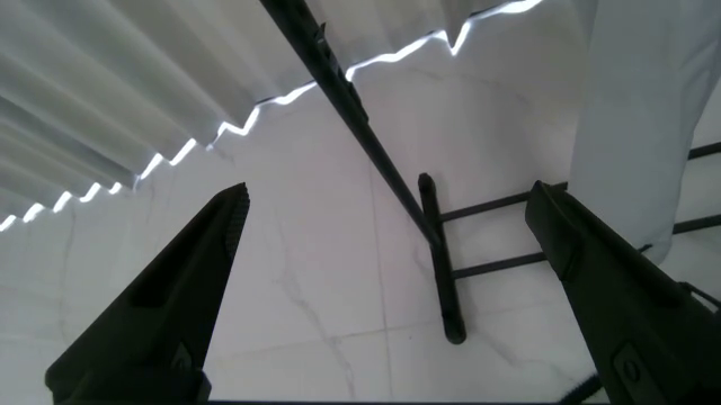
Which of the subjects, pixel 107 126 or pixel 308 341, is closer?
pixel 308 341

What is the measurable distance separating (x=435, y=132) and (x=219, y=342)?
0.81 meters

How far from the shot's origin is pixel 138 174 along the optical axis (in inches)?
57.93

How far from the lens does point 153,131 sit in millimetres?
1331

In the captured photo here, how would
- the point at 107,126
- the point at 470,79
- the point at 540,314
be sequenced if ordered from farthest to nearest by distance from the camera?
the point at 107,126
the point at 470,79
the point at 540,314

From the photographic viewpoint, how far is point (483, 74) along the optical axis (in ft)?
3.43

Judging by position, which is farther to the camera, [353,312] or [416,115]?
[416,115]

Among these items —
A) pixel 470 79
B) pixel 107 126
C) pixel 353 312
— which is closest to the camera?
pixel 353 312

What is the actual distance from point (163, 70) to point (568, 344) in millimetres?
1309

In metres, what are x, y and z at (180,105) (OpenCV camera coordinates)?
(-0.606, -0.340, 1.259)

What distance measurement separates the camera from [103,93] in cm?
117.7

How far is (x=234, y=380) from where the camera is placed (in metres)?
0.90

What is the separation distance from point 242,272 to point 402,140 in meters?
0.60

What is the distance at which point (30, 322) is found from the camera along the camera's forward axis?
1.31 metres

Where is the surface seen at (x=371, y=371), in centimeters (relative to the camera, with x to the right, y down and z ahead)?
(3.1, 36.3, 78.8)

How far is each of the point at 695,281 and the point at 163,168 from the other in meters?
1.61

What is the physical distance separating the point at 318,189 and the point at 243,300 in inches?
14.85

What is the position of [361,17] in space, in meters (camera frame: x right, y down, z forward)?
(0.013, -0.570, 1.117)

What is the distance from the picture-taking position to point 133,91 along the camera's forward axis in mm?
1192

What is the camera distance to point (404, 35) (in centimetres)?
117.7

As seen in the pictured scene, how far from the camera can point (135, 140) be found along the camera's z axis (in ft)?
4.37

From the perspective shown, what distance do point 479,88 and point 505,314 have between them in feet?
2.04
